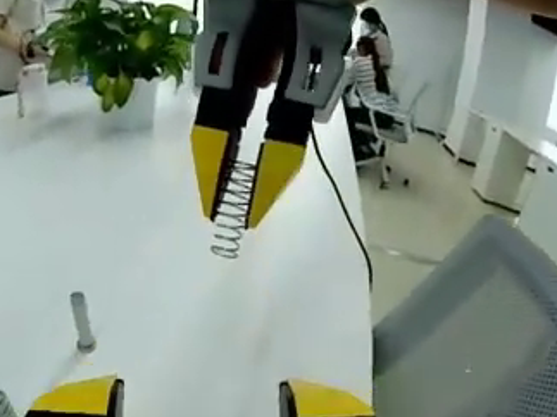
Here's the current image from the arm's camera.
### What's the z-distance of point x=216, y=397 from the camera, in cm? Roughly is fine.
25 cm

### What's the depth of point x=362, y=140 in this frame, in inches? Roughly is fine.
130 in

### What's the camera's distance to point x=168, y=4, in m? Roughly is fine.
0.67 m

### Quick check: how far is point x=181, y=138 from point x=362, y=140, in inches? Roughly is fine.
109 in

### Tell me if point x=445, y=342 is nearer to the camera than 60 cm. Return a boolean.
true

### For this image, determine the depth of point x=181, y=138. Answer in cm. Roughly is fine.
78 cm

